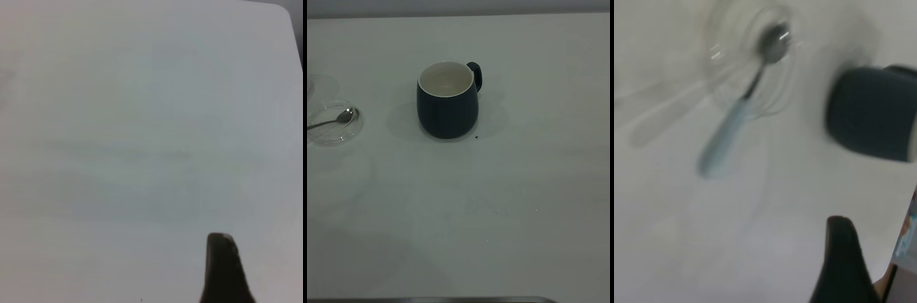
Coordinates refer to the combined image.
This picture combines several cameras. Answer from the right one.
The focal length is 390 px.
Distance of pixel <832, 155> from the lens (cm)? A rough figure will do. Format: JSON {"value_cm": 45}
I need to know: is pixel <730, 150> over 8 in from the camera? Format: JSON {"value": true}
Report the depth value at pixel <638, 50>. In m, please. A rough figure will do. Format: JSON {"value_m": 0.21}
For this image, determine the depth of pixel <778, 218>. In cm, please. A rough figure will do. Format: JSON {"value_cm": 38}
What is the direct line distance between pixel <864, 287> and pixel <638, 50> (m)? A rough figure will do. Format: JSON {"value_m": 0.17}
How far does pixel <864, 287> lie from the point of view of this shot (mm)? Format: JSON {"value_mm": 86}
